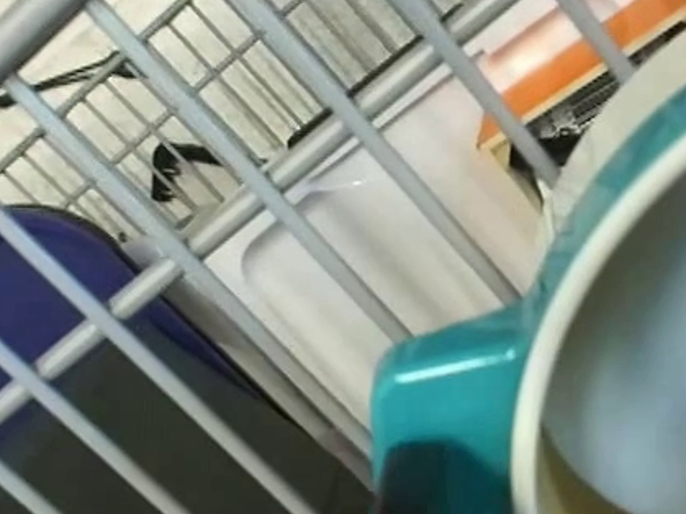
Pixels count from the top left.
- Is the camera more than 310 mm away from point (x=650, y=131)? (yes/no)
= No.
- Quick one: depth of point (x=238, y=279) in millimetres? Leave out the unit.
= 689
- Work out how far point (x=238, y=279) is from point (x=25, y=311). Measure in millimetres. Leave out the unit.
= 112
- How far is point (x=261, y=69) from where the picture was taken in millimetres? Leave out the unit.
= 943
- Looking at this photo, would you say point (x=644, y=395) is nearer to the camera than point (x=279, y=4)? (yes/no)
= Yes.
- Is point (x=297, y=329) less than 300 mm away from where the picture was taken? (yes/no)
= No.
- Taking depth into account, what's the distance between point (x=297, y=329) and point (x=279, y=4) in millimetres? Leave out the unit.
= 314
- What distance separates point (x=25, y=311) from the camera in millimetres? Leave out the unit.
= 682
